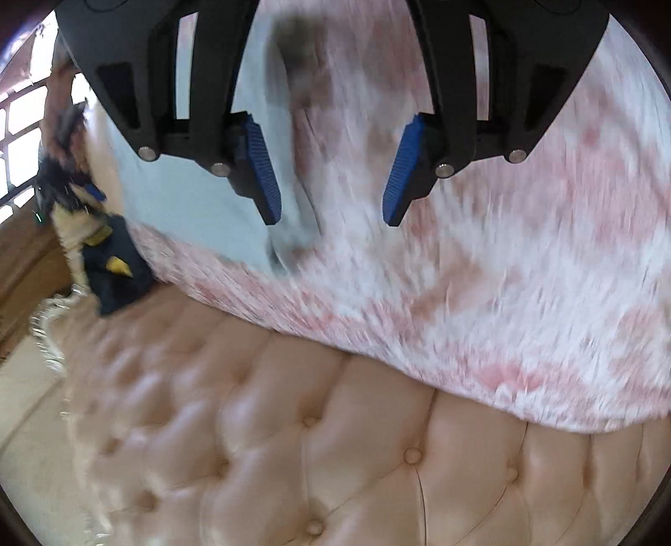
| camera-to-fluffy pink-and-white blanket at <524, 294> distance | 15.5 cm |
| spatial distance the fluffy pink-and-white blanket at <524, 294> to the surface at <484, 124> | 14.3 cm |
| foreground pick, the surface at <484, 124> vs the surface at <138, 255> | the surface at <484, 124> |
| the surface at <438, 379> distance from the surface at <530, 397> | 11.8 cm |
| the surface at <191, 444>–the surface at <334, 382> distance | 22.3 cm |
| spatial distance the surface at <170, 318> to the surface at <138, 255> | 22.2 cm |
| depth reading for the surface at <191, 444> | 26.3 cm |
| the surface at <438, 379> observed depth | 26.5 cm |
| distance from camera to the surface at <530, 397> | 20.4 cm |
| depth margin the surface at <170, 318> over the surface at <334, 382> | 18.1 cm |
